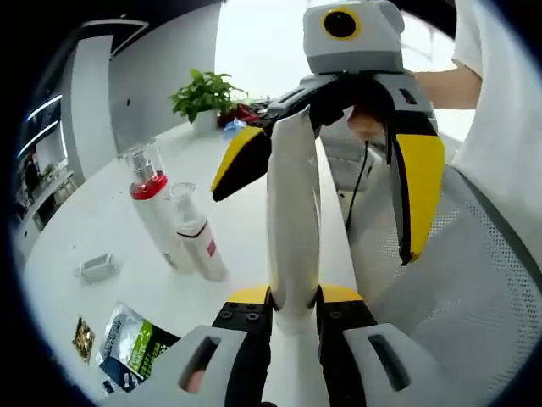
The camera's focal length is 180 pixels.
If a robot misplaced the small white bottle at x=190, y=224 onto the tall white squeeze tube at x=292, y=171's location, which direction in the image fixes it, right or left?
Answer:
left
A horizontal scan of the image sees the small white bottle at x=190, y=224 before the tall white squeeze tube. At which edge, right or left, does the scan finish?
Answer:
right
With +z pointing forward from the camera, does the small white bottle at x=190, y=224 have the greater z coordinate compared with the tall white squeeze tube?
Answer:
yes
If I tell someone to run a cable straight from the camera to one object, which needs less cable, the small white bottle at x=190, y=224 or the tall white squeeze tube?
Answer:
the tall white squeeze tube
